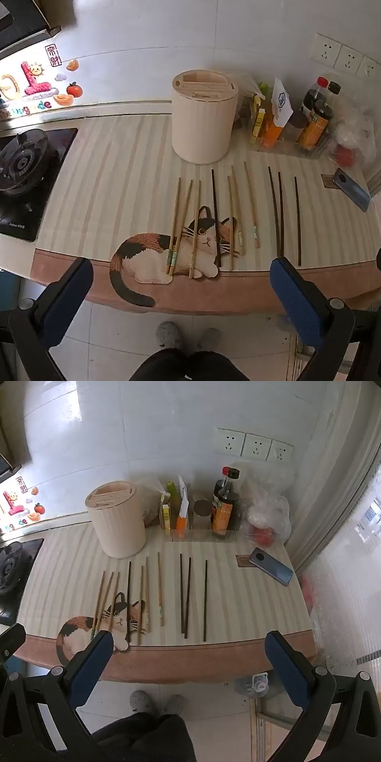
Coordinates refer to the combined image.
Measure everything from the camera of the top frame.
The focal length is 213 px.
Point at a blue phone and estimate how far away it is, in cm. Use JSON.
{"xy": [352, 190], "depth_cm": 55.1}
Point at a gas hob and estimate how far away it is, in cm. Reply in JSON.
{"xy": [17, 175], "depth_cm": 57.5}
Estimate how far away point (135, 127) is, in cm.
69.8
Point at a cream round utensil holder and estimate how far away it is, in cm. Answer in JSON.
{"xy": [202, 116], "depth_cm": 46.5}
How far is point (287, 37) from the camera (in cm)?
42.9
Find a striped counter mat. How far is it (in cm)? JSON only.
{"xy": [117, 175], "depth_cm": 60.1}
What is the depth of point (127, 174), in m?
0.603
